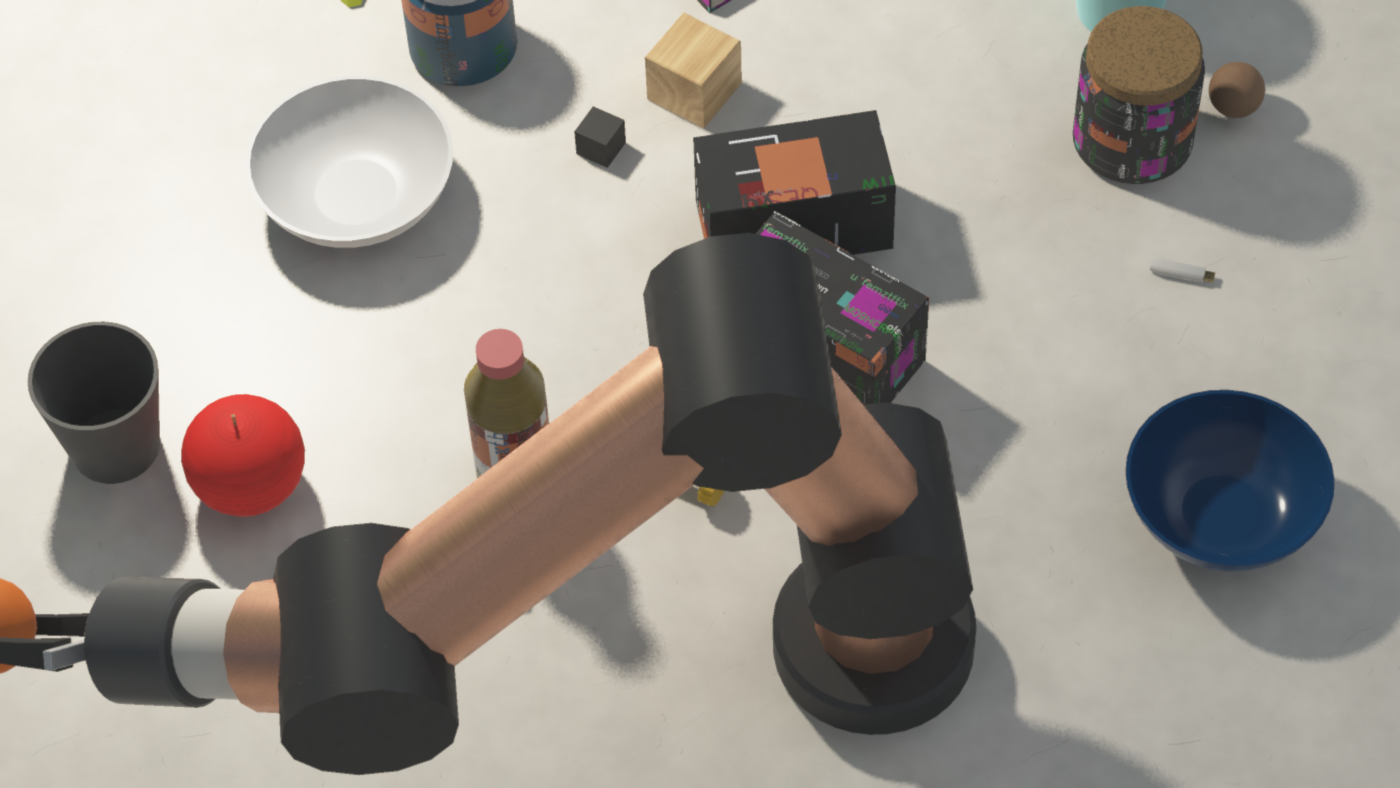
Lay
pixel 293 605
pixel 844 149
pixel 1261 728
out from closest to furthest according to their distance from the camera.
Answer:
pixel 293 605
pixel 1261 728
pixel 844 149

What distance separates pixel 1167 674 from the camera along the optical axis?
2.103m

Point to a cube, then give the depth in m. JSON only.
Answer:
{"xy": [693, 70], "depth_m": 2.321}

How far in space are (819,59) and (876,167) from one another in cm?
17.5

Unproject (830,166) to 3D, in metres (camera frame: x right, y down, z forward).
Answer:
(0.088, -0.154, 2.240)

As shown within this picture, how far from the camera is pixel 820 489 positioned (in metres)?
1.880

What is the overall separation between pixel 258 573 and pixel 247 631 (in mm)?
314

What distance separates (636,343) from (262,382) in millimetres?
255

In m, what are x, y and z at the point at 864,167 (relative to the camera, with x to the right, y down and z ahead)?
(0.111, -0.154, 2.239)

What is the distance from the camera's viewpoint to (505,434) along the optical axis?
2.112 m

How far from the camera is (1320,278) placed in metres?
2.270

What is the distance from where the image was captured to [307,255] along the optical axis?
2301 millimetres

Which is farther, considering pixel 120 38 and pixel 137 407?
pixel 120 38

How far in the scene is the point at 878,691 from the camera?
6.763ft

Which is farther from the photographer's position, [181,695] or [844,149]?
[844,149]

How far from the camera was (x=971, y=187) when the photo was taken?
2.320 meters

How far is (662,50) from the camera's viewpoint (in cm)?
233.1

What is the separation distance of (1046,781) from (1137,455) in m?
0.231
